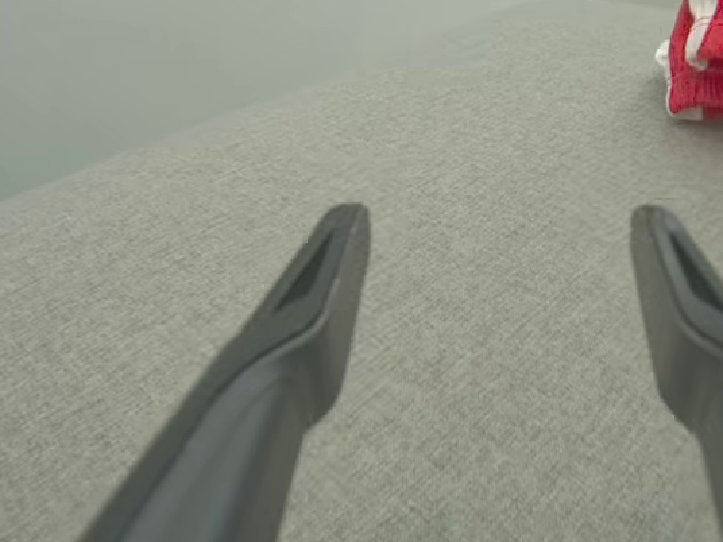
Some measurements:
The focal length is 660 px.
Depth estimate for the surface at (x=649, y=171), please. 26.3 centimetres
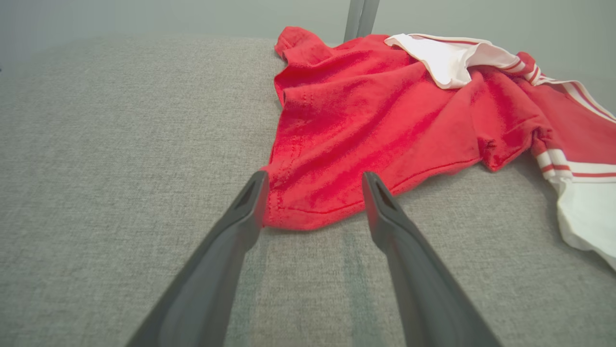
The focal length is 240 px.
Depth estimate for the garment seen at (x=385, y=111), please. 19.1 centimetres
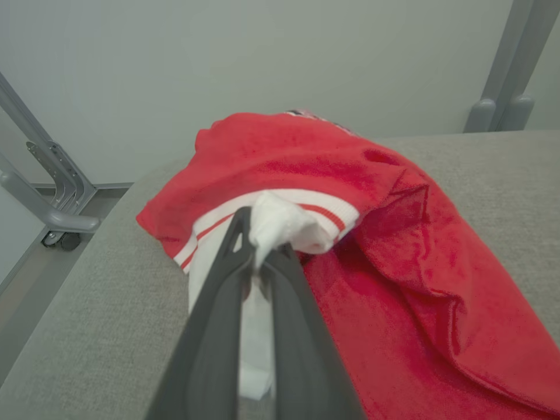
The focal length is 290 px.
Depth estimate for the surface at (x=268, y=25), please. 46.2 centimetres
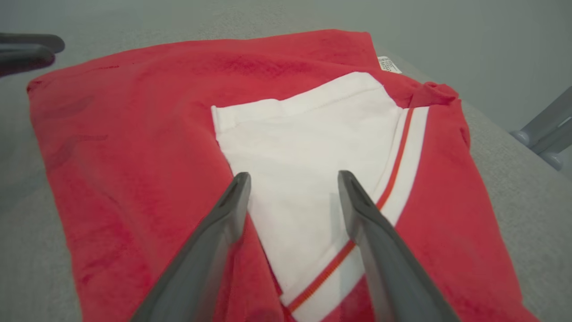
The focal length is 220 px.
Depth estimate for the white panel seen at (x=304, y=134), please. 15.5 centimetres
